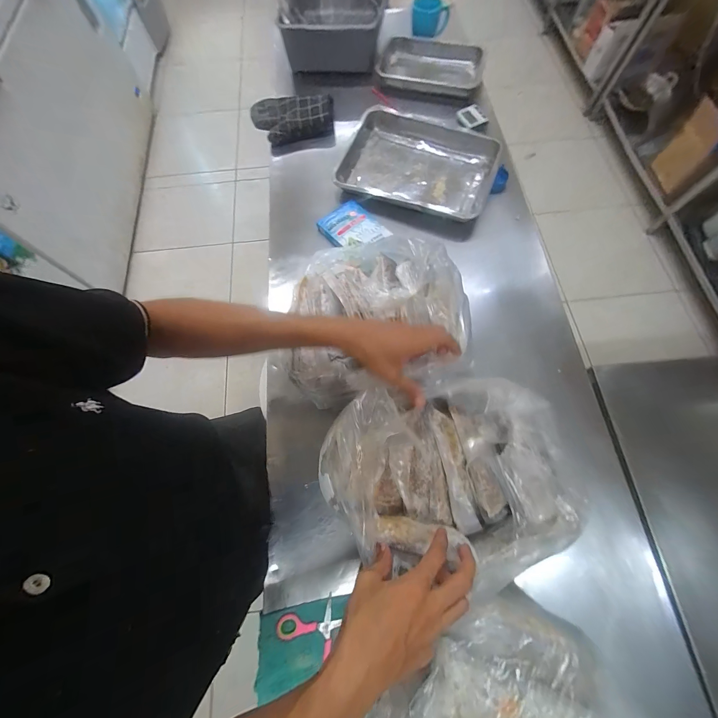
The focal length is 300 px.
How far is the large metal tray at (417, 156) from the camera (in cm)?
80.2
